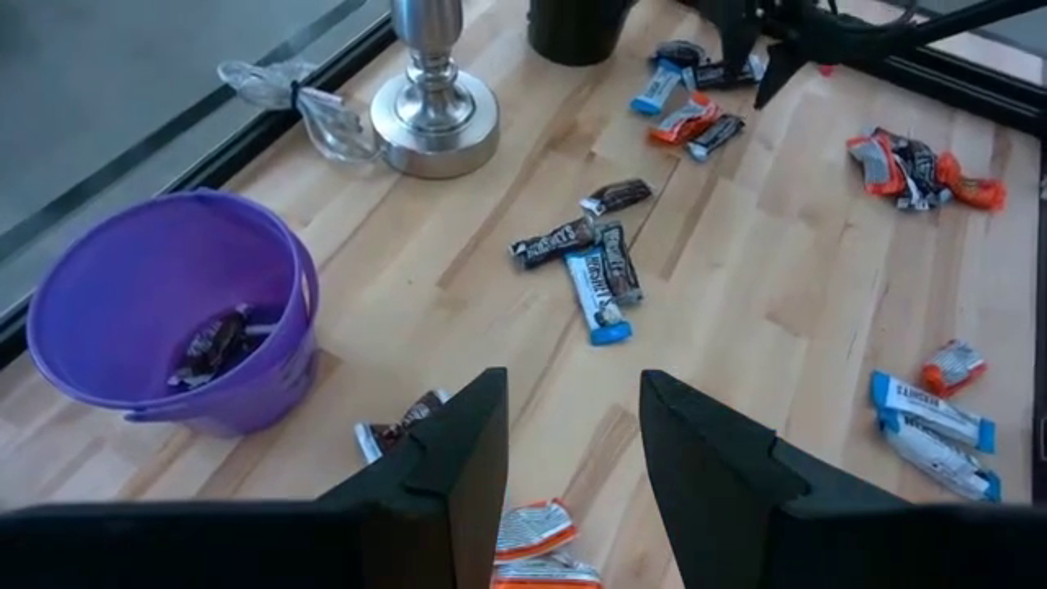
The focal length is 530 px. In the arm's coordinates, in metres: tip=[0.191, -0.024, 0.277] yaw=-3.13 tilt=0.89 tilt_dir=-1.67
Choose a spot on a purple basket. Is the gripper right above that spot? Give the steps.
Purple basket: pixel (193, 254)
Going straight down, the gripper lands at: (488, 544)
Error right in the image ~ -0.221 m
Error up in the image ~ 0.181 m
Image right, in the arm's axes = (cos(yaw), sin(yaw)) = (cos(-3.13), sin(-3.13)) = (-1.000, -0.012)
Image up, in the arm's axes = (-sin(yaw), cos(yaw)) = (0.012, -1.000)
Move = error right * image right + error up * image up = -0.221 * (-1.000, -0.012) + 0.181 * (0.012, -1.000) = (0.223, -0.178) m
Goal = tip + move = (0.191, -0.024) + (0.223, -0.178) = (0.414, -0.202) m
Distance to move = sqrt(0.223**2 + (-0.178)**2) = 0.285 m
Lined up (within 0.02 m)? 0.285 >= 0.02, so no
